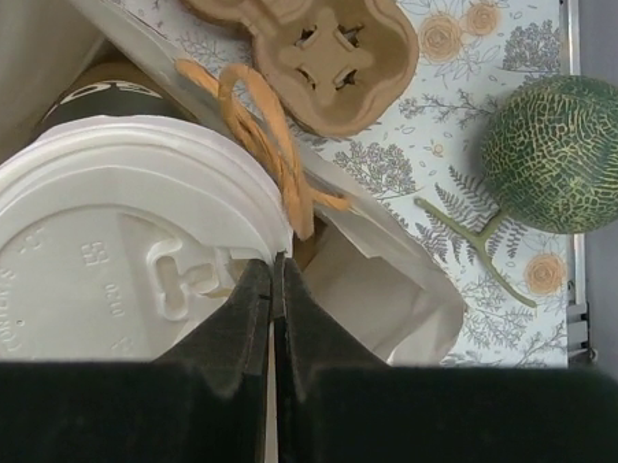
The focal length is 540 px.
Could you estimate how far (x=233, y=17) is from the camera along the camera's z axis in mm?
352

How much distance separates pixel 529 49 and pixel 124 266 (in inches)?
17.49

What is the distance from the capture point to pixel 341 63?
1.350ft

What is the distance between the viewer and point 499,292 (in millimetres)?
509

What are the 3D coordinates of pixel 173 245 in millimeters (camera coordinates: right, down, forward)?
(-33, 3, 131)

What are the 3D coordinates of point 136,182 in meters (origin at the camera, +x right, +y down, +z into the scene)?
(-0.040, -0.011, 0.123)

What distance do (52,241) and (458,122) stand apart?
404 mm

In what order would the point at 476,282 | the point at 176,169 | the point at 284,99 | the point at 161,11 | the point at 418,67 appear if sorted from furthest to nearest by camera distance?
the point at 476,282 > the point at 418,67 > the point at 161,11 > the point at 284,99 > the point at 176,169

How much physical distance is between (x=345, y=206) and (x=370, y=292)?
0.316ft

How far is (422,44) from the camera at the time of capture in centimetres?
44.9

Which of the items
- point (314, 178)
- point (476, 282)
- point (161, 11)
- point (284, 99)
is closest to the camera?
point (314, 178)

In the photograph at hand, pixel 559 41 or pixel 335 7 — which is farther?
pixel 559 41

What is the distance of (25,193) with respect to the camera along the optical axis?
0.12 m

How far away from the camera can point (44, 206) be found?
4.79 inches

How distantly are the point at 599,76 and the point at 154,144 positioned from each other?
0.49m

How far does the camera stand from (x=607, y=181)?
370 mm

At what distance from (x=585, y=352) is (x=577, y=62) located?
0.29m

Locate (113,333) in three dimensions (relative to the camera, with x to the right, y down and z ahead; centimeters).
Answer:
(-5.1, 2.6, 13.8)

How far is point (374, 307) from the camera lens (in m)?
0.27

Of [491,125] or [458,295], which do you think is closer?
[458,295]

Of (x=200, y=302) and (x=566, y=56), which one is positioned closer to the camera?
(x=200, y=302)

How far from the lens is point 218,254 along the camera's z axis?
0.438 ft

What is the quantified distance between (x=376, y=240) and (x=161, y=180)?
11.8 cm
